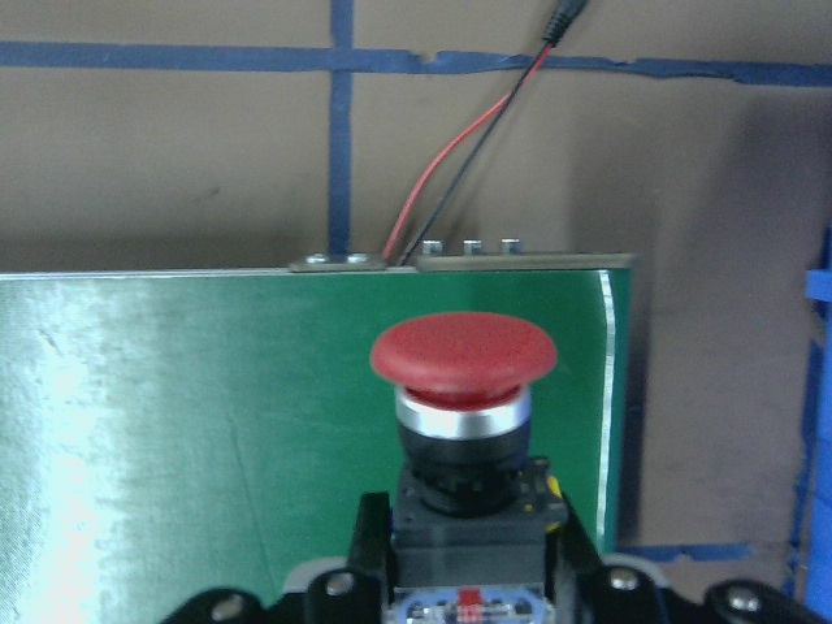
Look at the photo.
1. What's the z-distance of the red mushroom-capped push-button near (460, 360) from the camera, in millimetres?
130 mm.
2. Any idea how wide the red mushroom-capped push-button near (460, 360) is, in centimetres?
4.2 cm.
